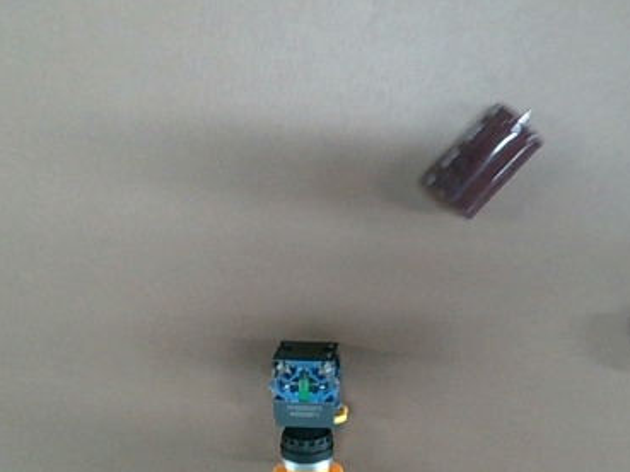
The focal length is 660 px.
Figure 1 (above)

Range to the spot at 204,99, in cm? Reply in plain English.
I'd say 34.2 cm.
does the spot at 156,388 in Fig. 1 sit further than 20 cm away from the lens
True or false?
true
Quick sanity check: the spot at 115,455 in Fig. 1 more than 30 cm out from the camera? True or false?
true
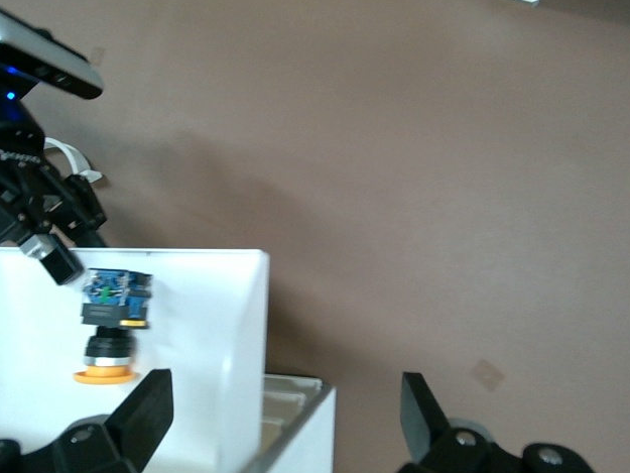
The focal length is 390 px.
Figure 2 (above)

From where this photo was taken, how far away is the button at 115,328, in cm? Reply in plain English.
About 27.3 cm from the camera.
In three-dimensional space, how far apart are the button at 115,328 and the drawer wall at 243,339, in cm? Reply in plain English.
They're about 9.6 cm apart.
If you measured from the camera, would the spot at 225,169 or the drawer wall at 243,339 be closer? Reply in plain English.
Closer: the drawer wall at 243,339
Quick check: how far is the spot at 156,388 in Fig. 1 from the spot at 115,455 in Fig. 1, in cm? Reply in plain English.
approx 5.3 cm
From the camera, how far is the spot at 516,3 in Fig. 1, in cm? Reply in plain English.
31.8 cm.
